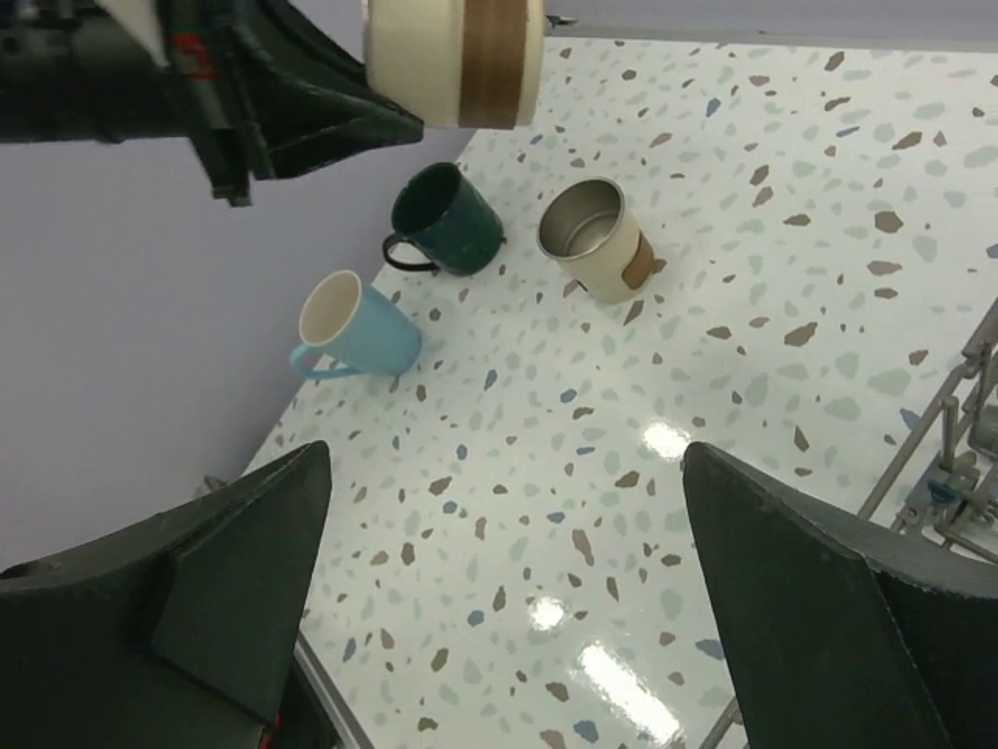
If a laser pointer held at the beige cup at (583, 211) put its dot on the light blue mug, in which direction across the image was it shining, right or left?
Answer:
left
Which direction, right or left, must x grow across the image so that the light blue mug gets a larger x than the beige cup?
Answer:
left
